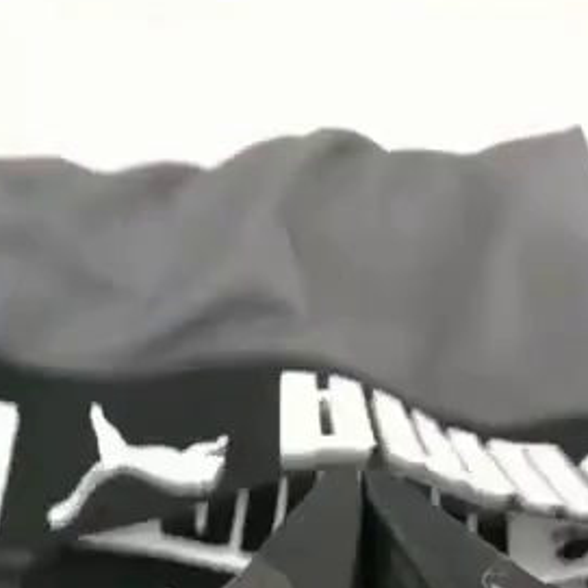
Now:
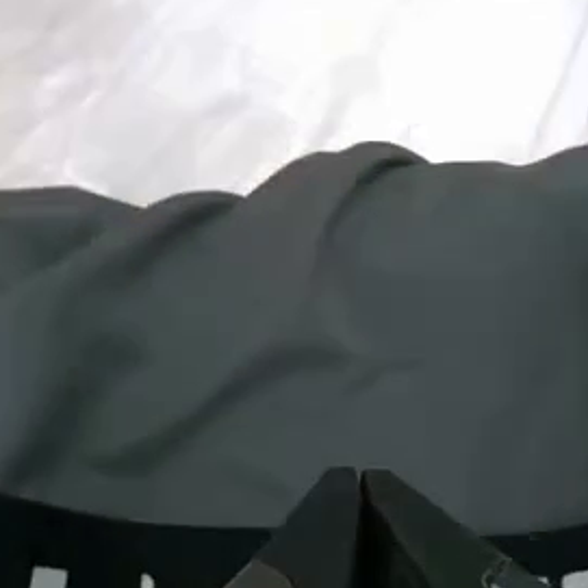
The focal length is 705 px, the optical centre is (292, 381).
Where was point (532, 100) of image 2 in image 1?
[500, 92]
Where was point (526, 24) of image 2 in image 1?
[500, 21]
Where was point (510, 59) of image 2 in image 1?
[483, 53]
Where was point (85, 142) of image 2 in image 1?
[78, 112]
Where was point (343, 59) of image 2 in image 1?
[325, 46]
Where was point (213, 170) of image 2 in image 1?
[195, 143]
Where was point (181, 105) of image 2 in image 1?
[169, 82]
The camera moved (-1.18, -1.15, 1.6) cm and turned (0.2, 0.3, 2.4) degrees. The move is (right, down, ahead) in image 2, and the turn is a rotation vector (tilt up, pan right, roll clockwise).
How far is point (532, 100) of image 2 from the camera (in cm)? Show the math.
In image 1: (500, 92)
Lens distortion: small
Without the rotation = (500, 92) rotated by (-0.2, -0.3, -2.4) degrees = (484, 87)
Parallax in x = 484 − 532 = -48 px
Pixels from centre = 484 − 292 = 192 px
Depth = (focal length × move right − pixels from centre × move ahead) ÷ parallax = (705 × (-1.18) − 192 × 1.6) ÷ (-48) = (-831.9 − 307.2) ÷ (-48) = -1139.1 ÷ (-48) = 23.7 cm
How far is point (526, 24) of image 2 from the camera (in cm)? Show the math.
In image 1: (500, 21)
Lens distortion: small
Without the rotation = (500, 21) rotated by (-0.2, -0.3, -2.4) degrees = (480, 16)
Parallax in x = 480 − 526 = -46 px
Pixels from centre = 480 − 292 = 188 px
Depth = (focal length × move right − pixels from centre × move ahead) ÷ parallax = (705 × (-1.18) − 188 × 1.6) ÷ (-46) = (-831.9 − 300.8) ÷ (-46) = -1132.7 ÷ (-46) = 24.6 cm
